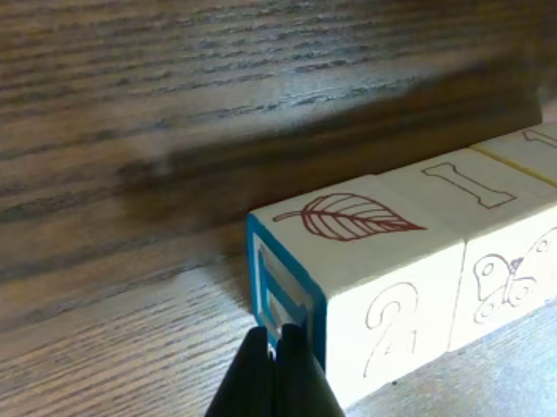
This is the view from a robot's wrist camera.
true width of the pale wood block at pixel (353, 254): 43 millimetres.
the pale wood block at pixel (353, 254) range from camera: 90 millimetres.
